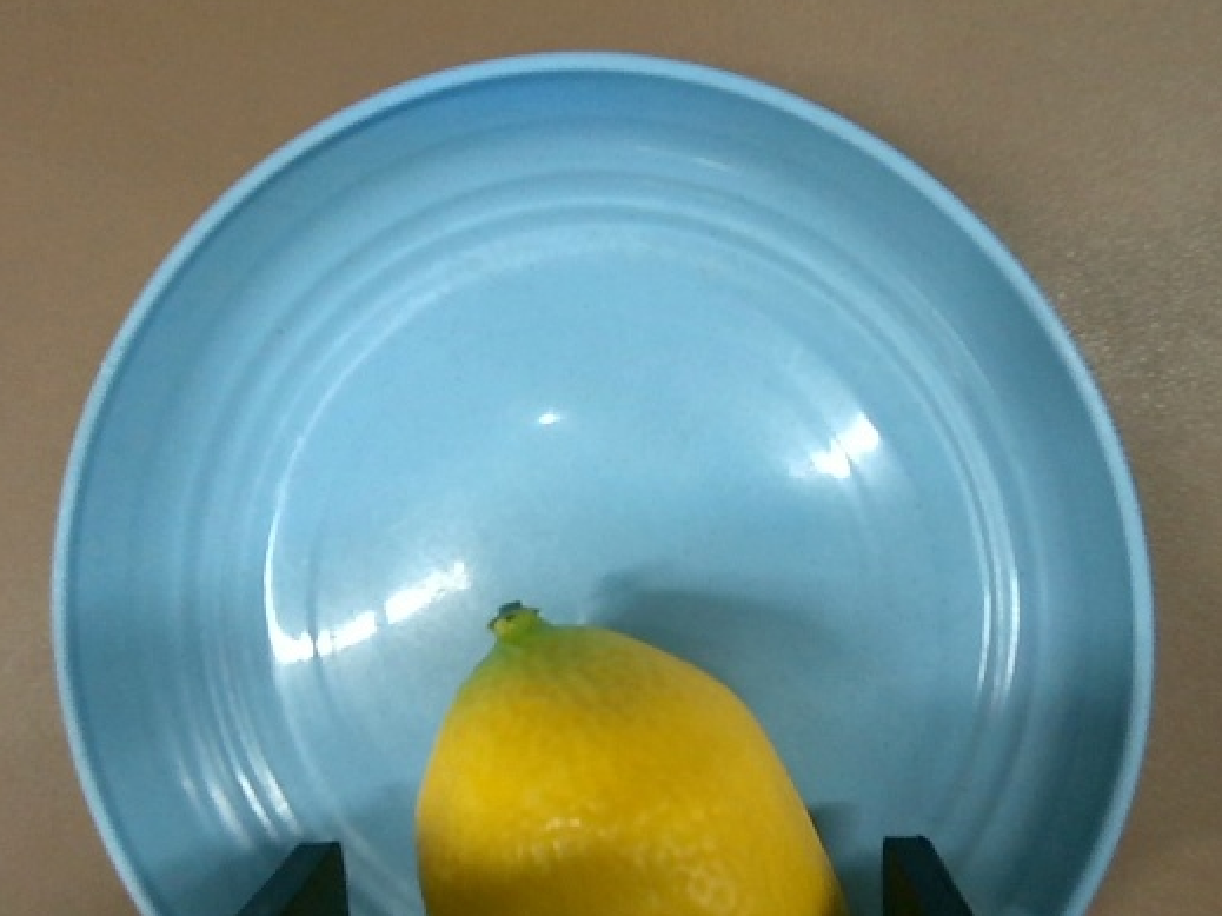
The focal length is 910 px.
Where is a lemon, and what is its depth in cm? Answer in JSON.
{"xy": [636, 910], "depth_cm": 11.9}
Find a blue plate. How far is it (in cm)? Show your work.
Location: (615, 340)
Endpoints: (57, 570), (1147, 563)
Size in the image = sqrt((1147 - 57)^2 + (570 - 563)^2) = 1090 px
True size ≈ 19.3 cm
Depth = focal length * true size / size in the image = 910 * 19.3 / 1090 = 16.1 cm
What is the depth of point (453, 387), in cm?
18.0
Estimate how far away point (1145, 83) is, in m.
0.162
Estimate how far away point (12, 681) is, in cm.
20.9
